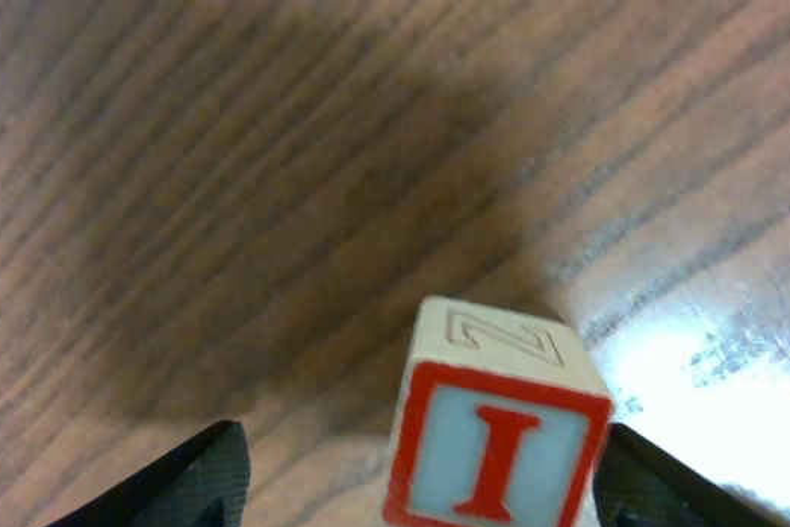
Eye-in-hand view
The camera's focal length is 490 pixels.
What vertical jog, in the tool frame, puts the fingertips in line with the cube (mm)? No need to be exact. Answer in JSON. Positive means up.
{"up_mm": 27}
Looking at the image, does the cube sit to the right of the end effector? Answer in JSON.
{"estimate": true}
